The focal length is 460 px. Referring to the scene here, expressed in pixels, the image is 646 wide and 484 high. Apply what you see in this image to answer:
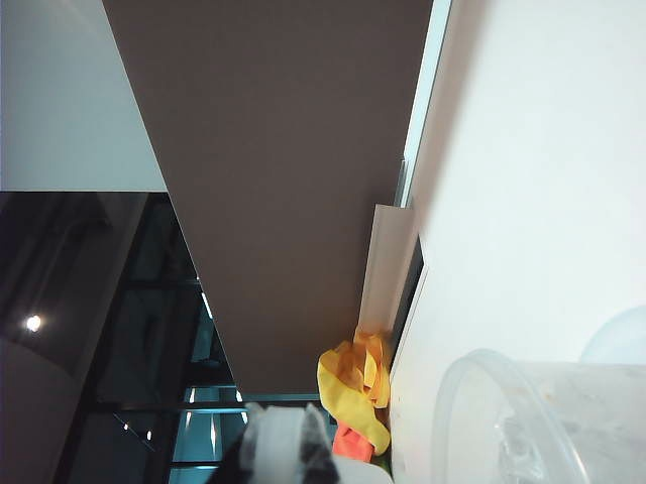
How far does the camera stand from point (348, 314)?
912 mm

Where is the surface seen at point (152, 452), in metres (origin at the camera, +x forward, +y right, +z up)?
(4.374, -1.667, -2.009)

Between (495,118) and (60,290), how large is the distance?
387.1 centimetres

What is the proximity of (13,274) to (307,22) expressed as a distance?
3752 millimetres

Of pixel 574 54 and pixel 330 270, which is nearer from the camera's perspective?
pixel 574 54

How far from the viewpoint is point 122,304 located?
3793mm

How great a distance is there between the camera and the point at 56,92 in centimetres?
195.1

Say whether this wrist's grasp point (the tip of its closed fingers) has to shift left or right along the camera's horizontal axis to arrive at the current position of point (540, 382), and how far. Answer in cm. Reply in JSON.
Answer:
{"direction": "right", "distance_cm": 7.8}

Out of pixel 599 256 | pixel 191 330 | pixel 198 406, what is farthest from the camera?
pixel 191 330

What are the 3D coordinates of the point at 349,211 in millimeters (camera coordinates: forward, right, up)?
(677, 31, 43)

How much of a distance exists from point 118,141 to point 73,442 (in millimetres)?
2242

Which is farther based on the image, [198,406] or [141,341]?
[141,341]

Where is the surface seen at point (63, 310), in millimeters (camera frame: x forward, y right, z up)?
(3453, -1988, -521)

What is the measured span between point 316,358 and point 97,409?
3121mm

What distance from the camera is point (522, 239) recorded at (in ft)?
1.00

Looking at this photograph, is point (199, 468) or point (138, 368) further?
point (199, 468)

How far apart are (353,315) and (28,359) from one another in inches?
109.71

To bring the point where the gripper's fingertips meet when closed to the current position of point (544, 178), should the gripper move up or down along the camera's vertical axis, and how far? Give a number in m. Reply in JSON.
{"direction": "up", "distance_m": 0.074}

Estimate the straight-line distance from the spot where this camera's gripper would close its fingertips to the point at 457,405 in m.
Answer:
0.14

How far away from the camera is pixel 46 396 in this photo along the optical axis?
2962mm

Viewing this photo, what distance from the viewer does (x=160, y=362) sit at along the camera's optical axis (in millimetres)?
4830

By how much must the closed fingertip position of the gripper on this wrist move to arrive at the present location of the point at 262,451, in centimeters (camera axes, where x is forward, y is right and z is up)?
(-1.2, -0.3, -0.1)

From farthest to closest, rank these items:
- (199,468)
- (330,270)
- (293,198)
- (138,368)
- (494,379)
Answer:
(199,468)
(138,368)
(330,270)
(293,198)
(494,379)

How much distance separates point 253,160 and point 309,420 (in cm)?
53.0

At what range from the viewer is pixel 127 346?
4.16m

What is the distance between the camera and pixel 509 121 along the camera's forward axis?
0.33 meters

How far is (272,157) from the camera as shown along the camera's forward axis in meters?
0.59
